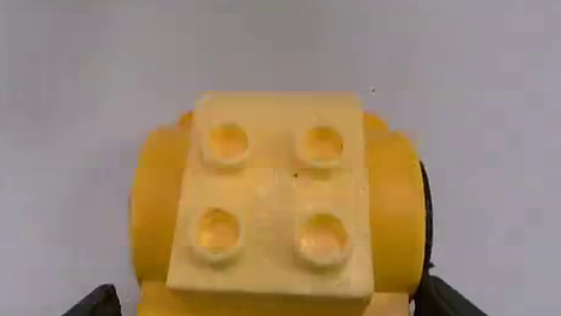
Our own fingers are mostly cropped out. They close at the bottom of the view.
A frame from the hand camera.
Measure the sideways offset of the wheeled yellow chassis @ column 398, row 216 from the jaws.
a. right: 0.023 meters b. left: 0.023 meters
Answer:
a. right: 0.023 meters
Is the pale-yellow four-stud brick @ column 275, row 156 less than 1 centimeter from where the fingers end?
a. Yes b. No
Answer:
b. No
